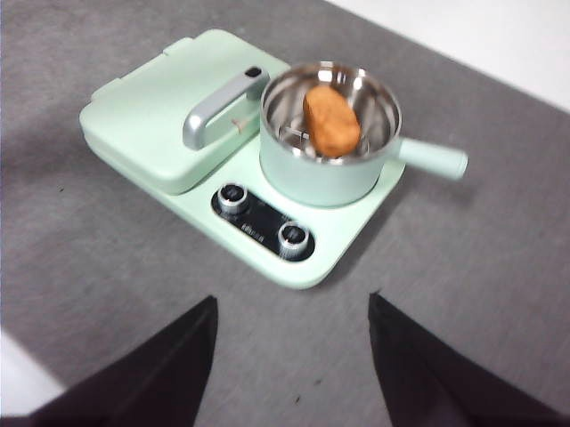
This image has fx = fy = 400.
- How do the orange-brown potato and pixel (415, 177) compare, which is closer to the camera?
- The orange-brown potato.
- Depth reading at the pot @ (328, 165)?
- Approx. 40.4cm.
- Given 27cm, is pixel (136, 281) nearer the camera than that? True or false?
- False.
- What's the camera depth reading for pixel (86, 253)?
- Approx. 47.3cm.
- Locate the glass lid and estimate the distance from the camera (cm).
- Can't see any glass lid.
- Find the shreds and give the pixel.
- Not in frame.
